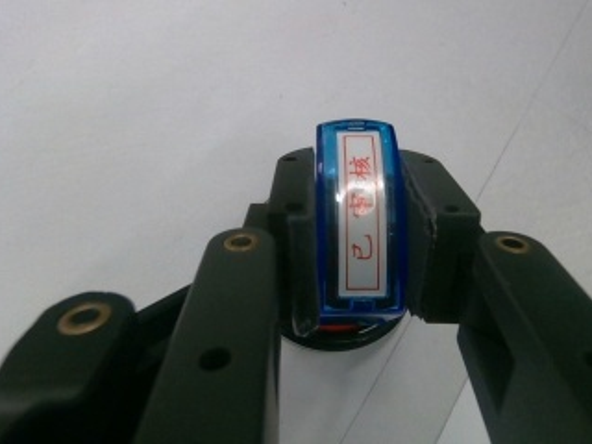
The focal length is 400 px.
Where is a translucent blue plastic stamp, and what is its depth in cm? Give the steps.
Position in the image: (361, 211)
Edge pixels: (356, 120), (364, 323)
Size in pixels = √((364 - 356)² + (323 - 120)²) = 203 px
Physical size ≈ 5.5 cm
Depth = focal length × physical size / size in pixels = 400 × 5.5 / 203 = 10.8 cm
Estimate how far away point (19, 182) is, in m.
0.156
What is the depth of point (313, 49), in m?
0.210
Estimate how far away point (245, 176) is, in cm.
17.4
